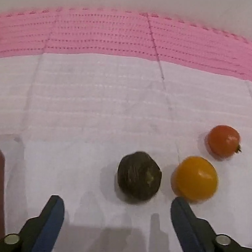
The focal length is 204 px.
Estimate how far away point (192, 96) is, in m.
0.226
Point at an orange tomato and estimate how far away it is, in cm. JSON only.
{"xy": [196, 178], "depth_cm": 14.8}
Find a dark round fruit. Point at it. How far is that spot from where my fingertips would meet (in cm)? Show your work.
Where the fingertips would meet: at (116, 197), depth ~ 13.1 cm
Dark round fruit: at (139, 177), depth ~ 14.6 cm
Forward = object depth - fingertip depth = 14.6 - 13.1 = 1.5 cm
Right of the fingertips ~ 1.7 cm
Down from the fingertips ~ -1.1 cm
Total distance = sqrt(forward**2 + right**2 + down**2) = sqrt(1.5**2 + 1.7**2 + (-1.1)**2) = 2.5 cm
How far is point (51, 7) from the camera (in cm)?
30.0
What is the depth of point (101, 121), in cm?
19.7
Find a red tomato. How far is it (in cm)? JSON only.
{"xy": [224, 141], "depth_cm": 17.3}
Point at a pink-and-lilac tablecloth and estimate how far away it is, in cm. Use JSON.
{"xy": [99, 94], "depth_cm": 21.3}
